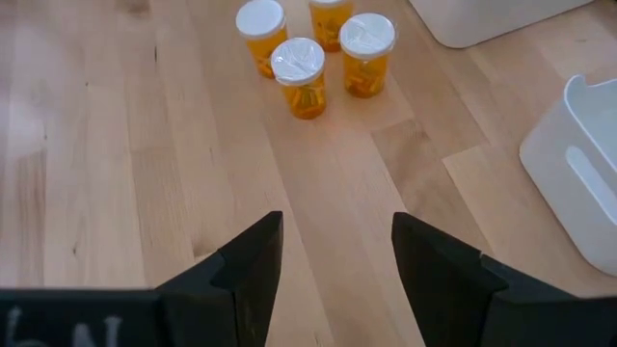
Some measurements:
Does moving the small bottle seen at (367, 32) rightward, as the camera sees it, eat into the gap between it and the whitish cap seen at (260, 18)?
no
If you traced a finger across the picture starting from its left side, would it hit the whitish cap seen at (260, 18) after the small bottle seen at (367, 32)?
no
